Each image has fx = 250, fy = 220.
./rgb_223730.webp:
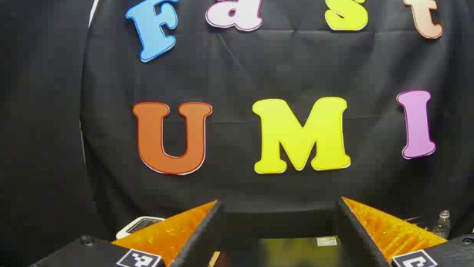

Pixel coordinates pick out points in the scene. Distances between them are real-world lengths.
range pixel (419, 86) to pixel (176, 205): 989 mm
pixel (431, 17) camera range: 685 mm
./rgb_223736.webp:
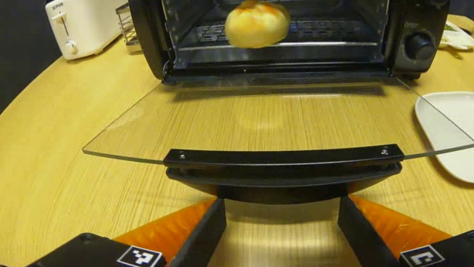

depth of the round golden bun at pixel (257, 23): 205 mm
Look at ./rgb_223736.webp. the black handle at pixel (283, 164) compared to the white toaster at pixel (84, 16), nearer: The black handle
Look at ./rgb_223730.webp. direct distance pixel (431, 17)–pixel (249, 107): 898 mm
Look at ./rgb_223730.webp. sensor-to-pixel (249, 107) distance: 802 mm
